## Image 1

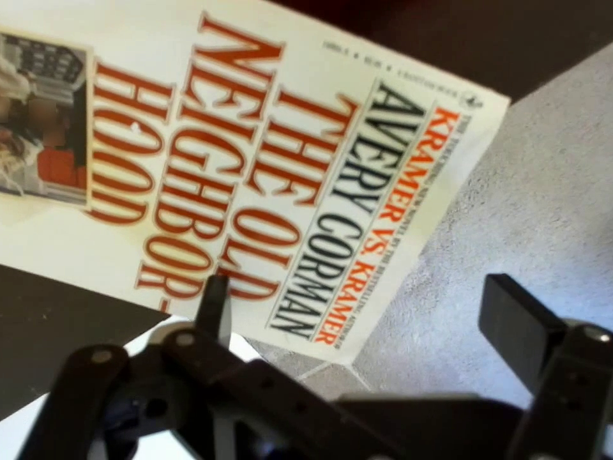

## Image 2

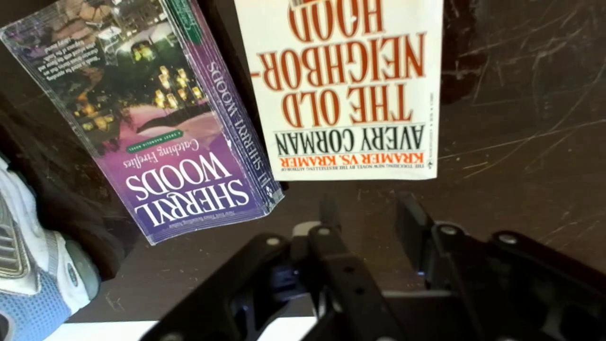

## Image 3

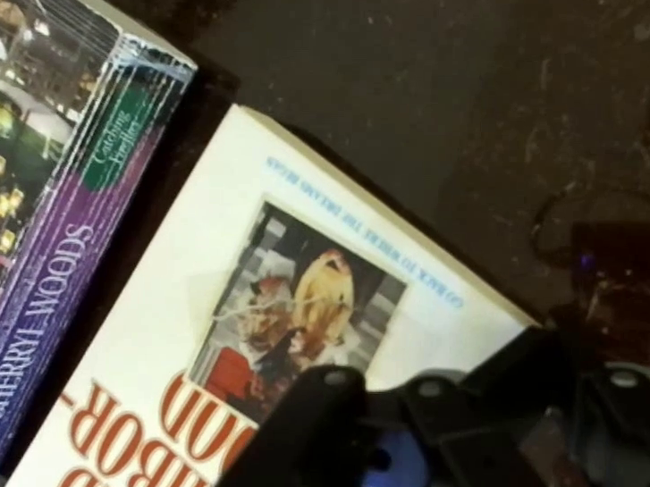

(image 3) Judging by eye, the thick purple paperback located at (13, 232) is 8.4 in from the camera.
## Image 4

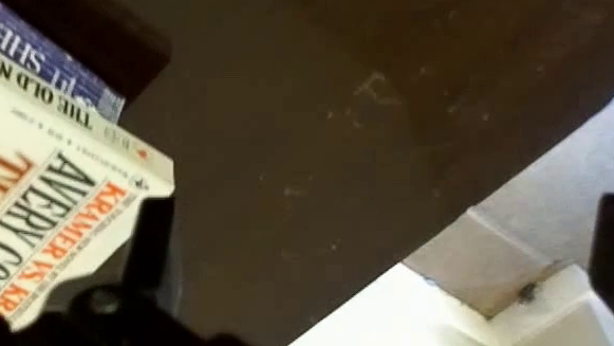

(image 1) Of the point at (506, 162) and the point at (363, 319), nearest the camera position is the point at (363, 319).
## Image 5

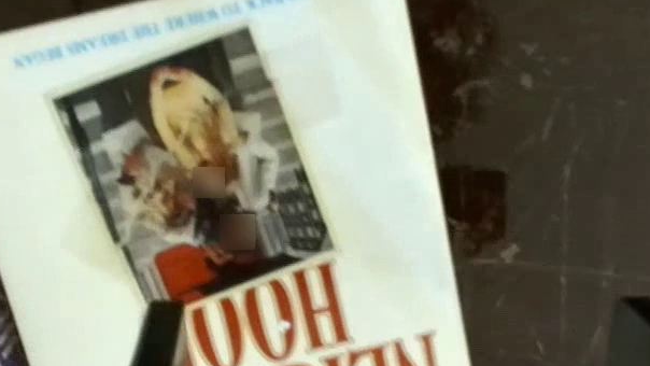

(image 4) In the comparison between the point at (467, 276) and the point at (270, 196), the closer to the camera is the point at (270, 196).
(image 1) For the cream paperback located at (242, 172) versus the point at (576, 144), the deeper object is the point at (576, 144).
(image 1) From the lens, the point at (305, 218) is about 6.6 in away.
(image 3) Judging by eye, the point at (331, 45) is 7.9 in from the camera.
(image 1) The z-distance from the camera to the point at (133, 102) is 5.7 in.
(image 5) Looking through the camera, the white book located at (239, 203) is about 8.0 in away.
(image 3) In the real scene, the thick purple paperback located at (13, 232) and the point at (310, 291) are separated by 3.6 in, point to point.
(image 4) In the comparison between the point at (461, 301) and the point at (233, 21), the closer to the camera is the point at (233, 21).
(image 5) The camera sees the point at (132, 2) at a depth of 7.7 in.
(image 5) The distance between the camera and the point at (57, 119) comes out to 7.5 in.
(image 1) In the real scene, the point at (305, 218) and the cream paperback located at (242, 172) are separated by 1.1 in, point to point.
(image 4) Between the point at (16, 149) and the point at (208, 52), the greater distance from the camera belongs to the point at (208, 52).
